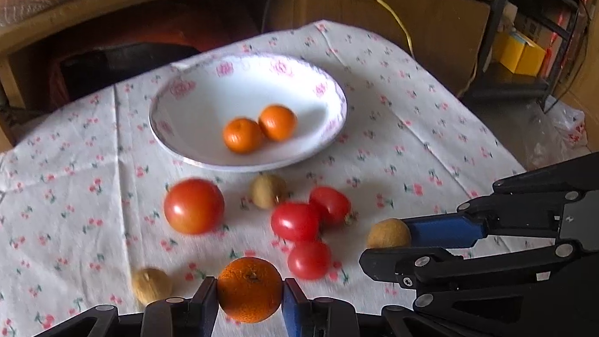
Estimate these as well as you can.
- Is the tomato at pixel (193, 204) or the red fruit at pixel (333, 204) wider in reality?
- the tomato
- The red fruit at pixel (333, 204) is the target. Which way does the tomato at pixel (193, 204) have to move in the image to reach it, right or left?
- right
- To reach the white floral plate at pixel (191, 110), which way would the red fruit at pixel (333, 204) need to slide across the image, right or left?
- left
